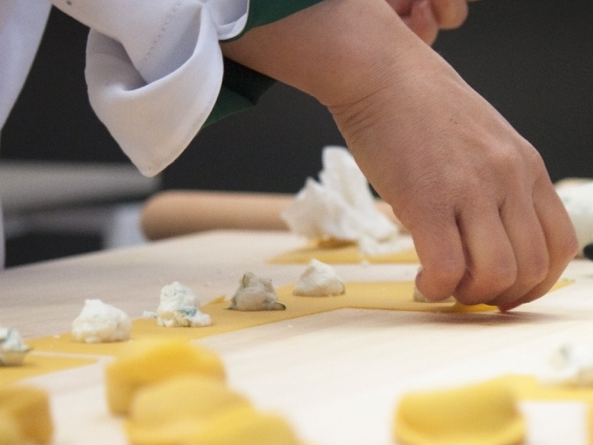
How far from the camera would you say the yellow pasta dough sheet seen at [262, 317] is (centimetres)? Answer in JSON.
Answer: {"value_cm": 79.4}
